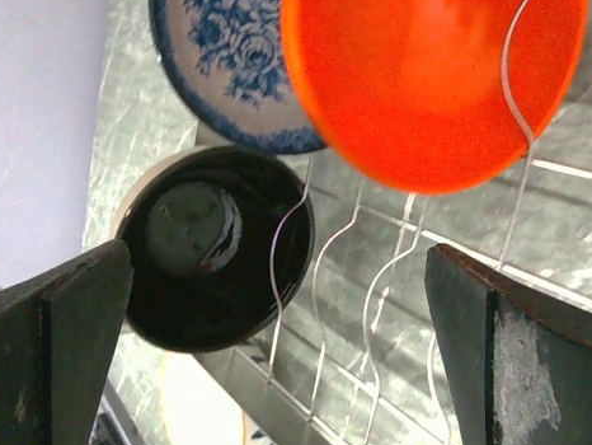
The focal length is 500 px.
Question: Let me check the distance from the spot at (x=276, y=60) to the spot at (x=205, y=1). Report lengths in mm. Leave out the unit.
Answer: 41

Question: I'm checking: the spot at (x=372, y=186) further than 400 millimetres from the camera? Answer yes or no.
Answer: No

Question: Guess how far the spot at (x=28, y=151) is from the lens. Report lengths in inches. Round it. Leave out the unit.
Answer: 25

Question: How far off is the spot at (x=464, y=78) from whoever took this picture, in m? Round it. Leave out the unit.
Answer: 0.18

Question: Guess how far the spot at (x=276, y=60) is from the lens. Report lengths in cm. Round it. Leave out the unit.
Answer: 23

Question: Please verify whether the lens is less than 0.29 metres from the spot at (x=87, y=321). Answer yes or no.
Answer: Yes

